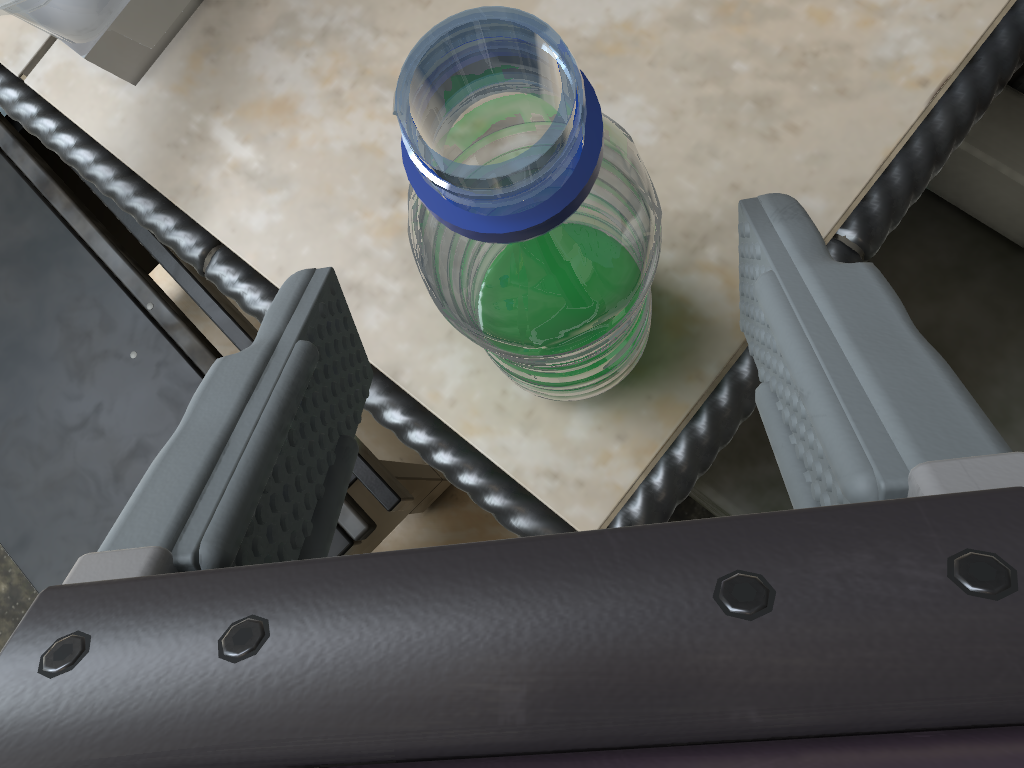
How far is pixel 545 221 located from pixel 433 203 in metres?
0.02

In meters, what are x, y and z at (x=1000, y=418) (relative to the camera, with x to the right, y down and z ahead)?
(0.296, 0.021, 0.451)

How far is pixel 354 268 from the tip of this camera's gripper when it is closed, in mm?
140

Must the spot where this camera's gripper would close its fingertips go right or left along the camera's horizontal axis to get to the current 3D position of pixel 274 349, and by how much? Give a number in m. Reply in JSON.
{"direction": "left", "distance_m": 0.046}

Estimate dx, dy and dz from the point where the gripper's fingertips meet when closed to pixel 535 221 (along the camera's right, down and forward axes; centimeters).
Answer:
(-0.2, -0.7, -3.7)

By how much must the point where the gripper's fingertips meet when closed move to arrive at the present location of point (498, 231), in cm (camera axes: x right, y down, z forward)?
(-0.8, -0.5, -3.7)

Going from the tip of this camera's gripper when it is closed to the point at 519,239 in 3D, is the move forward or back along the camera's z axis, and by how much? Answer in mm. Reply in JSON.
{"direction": "back", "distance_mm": 33}

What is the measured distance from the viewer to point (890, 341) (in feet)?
0.32

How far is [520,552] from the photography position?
68 mm

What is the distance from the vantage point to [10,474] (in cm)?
58.7

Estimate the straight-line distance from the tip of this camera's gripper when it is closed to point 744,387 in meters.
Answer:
0.12

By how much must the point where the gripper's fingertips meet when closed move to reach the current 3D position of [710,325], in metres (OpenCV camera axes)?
(0.062, -0.001, 0.100)

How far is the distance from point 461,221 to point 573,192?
18 mm

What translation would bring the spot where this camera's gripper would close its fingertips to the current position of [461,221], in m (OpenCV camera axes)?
(-0.014, -0.007, -0.036)

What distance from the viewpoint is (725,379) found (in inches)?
9.84

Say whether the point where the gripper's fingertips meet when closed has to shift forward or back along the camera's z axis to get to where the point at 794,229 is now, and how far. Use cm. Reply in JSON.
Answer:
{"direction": "back", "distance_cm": 2.9}

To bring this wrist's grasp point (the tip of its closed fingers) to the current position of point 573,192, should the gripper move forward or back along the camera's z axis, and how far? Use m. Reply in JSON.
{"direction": "back", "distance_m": 0.038}

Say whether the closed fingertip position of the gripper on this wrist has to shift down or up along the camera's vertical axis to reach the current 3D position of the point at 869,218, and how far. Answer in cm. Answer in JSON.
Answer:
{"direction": "up", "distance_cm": 3.7}

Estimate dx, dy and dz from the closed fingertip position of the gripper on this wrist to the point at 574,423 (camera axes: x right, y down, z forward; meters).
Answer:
(0.016, 0.032, 0.103)
